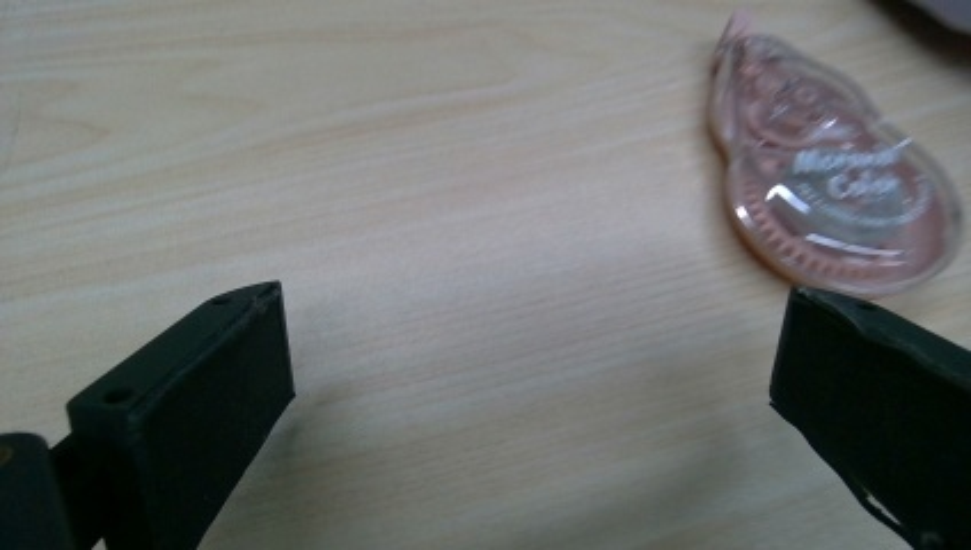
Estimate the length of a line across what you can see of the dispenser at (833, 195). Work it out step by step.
True span ≈ 7.7 cm
Opposite edges: (711, 77), (922, 281)
Span in the image = √((922 - 711)² + (281 - 77)²) = 293 px
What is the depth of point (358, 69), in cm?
15.3
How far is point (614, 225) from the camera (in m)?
0.129
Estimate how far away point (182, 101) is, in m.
0.144
